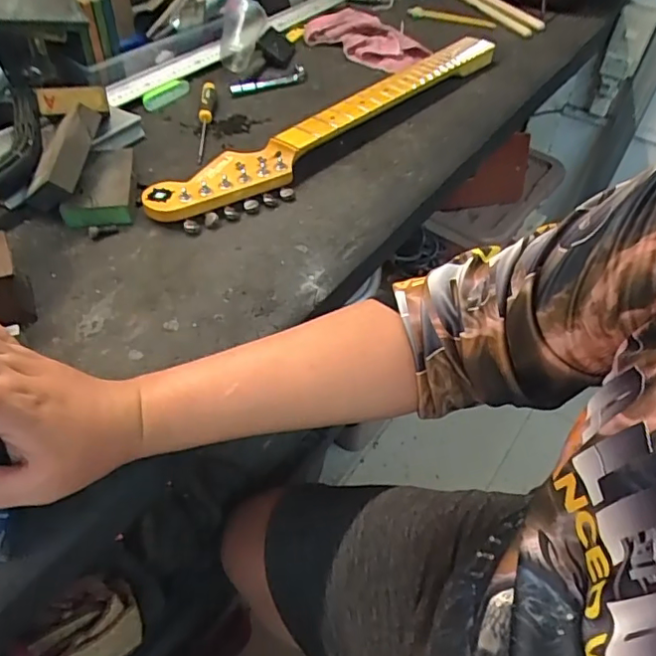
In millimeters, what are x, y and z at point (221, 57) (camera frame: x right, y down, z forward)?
(-158, -401, 820)

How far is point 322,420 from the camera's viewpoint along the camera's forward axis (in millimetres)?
424

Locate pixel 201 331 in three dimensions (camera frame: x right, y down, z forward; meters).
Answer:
(-0.115, 0.003, 0.503)

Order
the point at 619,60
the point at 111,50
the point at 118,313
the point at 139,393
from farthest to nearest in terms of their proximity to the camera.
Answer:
the point at 619,60, the point at 111,50, the point at 118,313, the point at 139,393

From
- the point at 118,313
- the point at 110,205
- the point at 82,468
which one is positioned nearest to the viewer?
the point at 82,468

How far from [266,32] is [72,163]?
50.2 centimetres

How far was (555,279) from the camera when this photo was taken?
34.5 cm

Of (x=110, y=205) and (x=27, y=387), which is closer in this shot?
(x=27, y=387)

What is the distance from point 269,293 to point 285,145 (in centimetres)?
21.7

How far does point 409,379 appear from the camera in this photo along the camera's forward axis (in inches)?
16.21

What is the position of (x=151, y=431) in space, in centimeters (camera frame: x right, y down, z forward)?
(-12.2, 7.2, 38.4)

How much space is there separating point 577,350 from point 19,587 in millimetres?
388

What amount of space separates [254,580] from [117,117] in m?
0.575

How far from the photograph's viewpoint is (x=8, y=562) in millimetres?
363

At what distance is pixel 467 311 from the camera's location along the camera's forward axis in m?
0.390

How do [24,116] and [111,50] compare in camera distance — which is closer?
[24,116]

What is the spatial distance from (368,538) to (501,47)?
839 millimetres

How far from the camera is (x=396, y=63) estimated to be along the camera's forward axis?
87.6 cm

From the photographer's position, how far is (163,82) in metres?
0.770

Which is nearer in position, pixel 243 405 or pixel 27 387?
pixel 27 387

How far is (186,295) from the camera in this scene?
0.527m

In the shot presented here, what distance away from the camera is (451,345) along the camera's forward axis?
0.408 m

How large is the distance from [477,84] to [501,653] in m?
0.808
